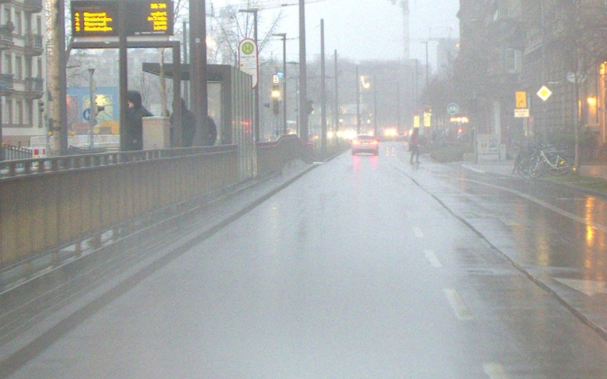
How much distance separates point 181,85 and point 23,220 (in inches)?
731

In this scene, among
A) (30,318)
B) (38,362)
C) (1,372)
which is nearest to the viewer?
(1,372)

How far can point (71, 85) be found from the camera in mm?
21751

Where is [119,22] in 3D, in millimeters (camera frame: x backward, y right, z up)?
(-30197, -2967, 2677)

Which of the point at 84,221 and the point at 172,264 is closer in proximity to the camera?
the point at 84,221

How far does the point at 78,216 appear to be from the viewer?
58.3ft

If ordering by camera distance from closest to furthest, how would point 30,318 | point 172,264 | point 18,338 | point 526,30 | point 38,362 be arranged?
point 38,362 → point 18,338 → point 30,318 → point 172,264 → point 526,30

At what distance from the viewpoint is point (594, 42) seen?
60824mm

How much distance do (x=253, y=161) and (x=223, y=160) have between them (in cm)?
672

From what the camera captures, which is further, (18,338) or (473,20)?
(473,20)

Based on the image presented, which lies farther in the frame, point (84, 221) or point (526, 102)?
point (526, 102)

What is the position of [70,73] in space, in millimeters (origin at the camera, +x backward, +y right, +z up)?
(-21673, -2696, 1334)

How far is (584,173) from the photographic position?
232ft

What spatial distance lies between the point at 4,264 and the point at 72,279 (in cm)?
228

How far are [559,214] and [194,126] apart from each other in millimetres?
42260

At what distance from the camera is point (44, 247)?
52.2 ft

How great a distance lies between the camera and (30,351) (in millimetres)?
11999

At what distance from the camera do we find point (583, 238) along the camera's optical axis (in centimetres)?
7103

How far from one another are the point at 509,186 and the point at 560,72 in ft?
16.5

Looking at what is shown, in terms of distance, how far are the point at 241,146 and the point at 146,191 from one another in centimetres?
1491

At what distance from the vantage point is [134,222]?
2198cm

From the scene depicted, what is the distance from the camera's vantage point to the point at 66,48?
851 inches

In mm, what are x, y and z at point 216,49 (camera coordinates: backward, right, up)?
(-36746, -1708, 2725)
